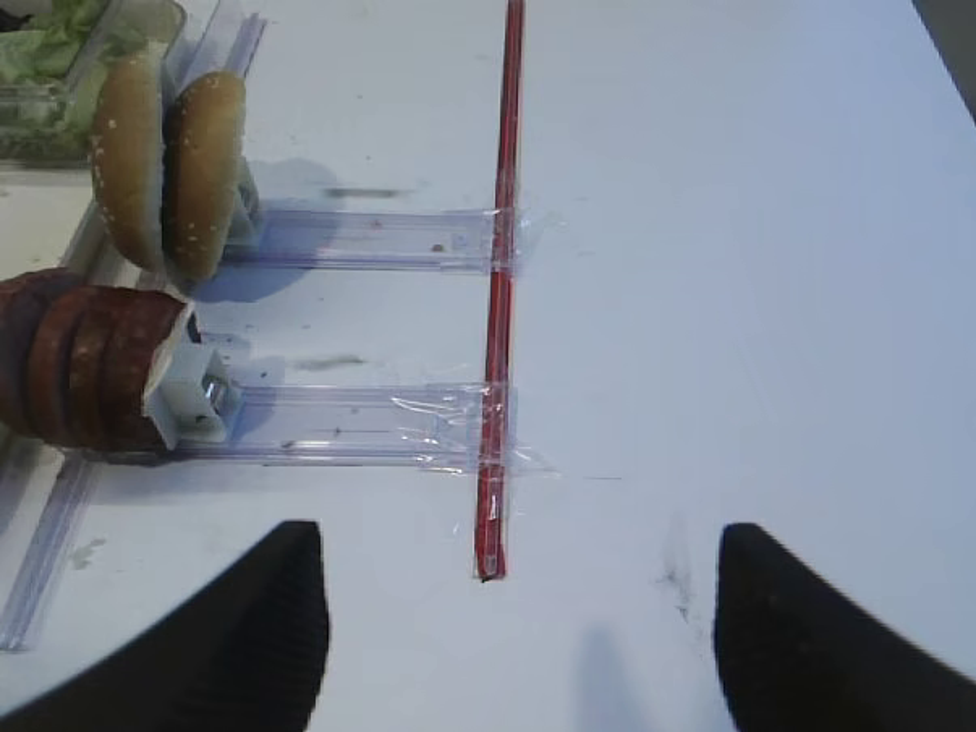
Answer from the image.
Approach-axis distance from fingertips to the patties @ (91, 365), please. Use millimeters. approx. 165 mm
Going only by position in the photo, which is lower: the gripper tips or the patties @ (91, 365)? the gripper tips
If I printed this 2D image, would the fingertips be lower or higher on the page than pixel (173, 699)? higher
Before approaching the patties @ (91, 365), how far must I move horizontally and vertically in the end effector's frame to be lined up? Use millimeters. 152 mm to the left, 30 mm down
